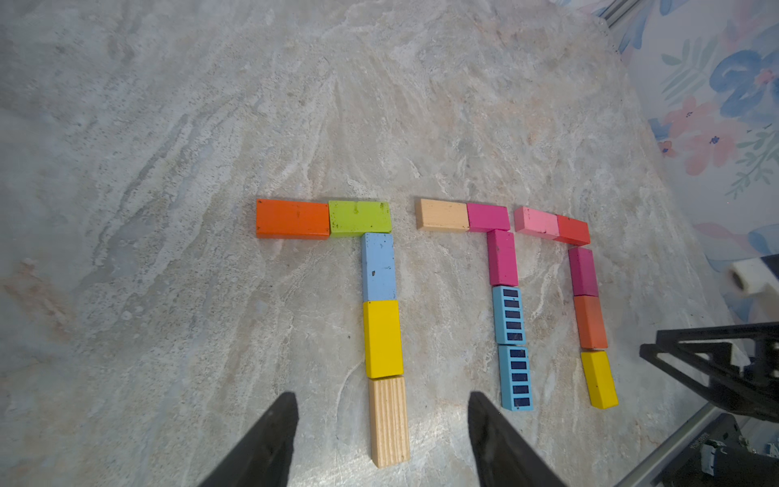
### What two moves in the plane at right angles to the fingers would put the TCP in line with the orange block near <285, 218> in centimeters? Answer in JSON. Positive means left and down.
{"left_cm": 8.5, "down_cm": -0.3}

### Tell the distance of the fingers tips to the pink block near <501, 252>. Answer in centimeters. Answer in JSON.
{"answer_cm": 26.1}

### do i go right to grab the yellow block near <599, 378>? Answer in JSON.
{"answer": true}

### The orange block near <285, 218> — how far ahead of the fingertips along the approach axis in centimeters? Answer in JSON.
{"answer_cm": 15.8}

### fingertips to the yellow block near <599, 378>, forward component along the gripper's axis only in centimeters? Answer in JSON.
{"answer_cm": 16.3}

